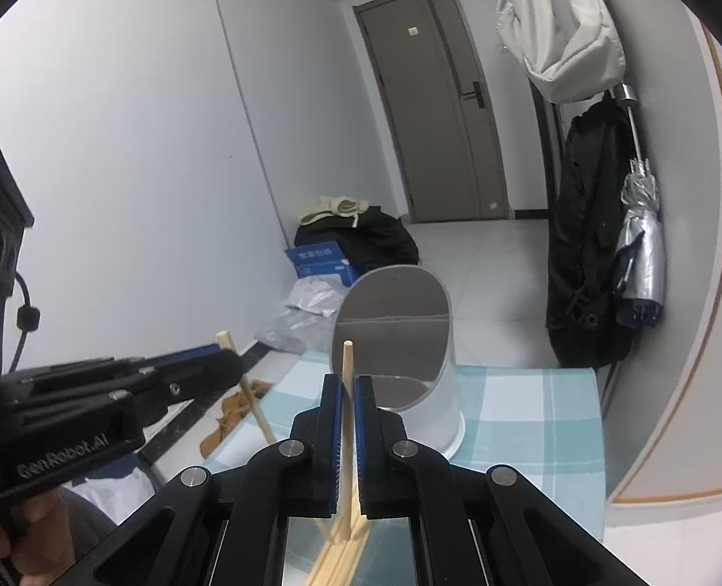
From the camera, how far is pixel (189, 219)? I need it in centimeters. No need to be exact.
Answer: The camera is 101 centimeters from pixel (189, 219).
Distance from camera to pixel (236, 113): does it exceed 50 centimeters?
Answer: Yes.
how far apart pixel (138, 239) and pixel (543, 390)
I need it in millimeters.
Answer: approx 1121 millimeters
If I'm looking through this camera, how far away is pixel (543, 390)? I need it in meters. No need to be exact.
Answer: 0.32 meters or so.
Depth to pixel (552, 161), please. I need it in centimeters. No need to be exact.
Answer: The depth is 75 centimeters.
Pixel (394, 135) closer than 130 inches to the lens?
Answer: Yes.
